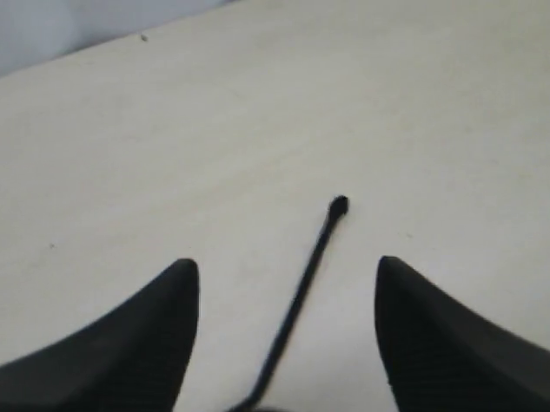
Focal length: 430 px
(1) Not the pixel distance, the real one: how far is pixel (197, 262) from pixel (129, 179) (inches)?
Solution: 3 in
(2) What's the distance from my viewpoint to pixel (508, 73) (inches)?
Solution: 13 in
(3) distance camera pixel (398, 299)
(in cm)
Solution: 10 cm
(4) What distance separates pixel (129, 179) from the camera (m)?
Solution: 0.30 m
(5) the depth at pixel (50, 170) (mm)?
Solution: 308 mm
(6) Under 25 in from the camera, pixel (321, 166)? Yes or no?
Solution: Yes
